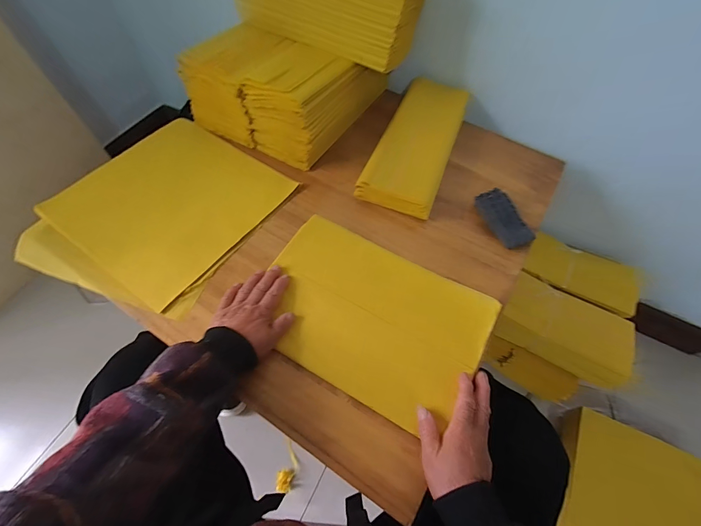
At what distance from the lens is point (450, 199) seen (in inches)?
22.75

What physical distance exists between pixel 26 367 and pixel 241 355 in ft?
3.499

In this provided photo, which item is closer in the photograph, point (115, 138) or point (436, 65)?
point (436, 65)

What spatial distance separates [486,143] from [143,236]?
0.650m

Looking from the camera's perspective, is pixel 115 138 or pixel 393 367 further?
pixel 115 138

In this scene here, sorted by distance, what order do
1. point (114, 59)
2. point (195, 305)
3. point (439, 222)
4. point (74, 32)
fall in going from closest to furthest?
point (195, 305) → point (439, 222) → point (74, 32) → point (114, 59)

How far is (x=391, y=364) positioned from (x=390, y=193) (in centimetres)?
26.9

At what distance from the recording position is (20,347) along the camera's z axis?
0.967 metres

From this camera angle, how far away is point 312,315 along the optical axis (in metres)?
0.458

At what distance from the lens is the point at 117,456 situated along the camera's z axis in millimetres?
269

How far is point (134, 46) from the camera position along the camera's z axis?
1067 mm

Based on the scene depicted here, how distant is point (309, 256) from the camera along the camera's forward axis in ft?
1.626

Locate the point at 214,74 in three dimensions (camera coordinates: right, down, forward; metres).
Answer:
(-0.219, -0.302, 0.525)

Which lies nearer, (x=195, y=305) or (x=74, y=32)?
(x=195, y=305)

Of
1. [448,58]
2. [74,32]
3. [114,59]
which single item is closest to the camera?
[448,58]

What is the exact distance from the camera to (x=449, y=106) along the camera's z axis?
23.88 inches

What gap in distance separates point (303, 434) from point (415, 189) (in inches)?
15.40

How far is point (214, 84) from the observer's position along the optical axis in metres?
0.533

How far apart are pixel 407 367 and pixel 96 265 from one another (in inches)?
18.86

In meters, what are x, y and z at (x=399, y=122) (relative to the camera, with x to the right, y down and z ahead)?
(0.089, -0.258, 0.600)

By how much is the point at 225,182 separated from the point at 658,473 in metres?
1.129

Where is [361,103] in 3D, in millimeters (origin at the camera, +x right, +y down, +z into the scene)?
(23, -324, 662)

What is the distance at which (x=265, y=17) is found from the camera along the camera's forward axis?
57.6 cm
